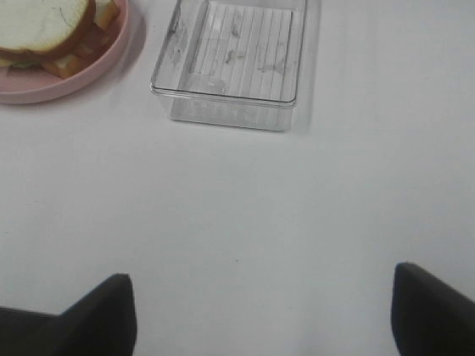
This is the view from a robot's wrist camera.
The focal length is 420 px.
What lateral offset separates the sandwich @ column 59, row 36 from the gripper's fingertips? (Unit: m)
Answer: Around 0.182 m left.
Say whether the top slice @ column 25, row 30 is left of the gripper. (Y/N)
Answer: Y
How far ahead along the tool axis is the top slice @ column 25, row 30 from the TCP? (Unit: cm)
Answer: 33.8 cm or so.
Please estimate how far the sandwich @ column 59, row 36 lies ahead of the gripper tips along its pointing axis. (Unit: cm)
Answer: About 33.8 cm along the axis.
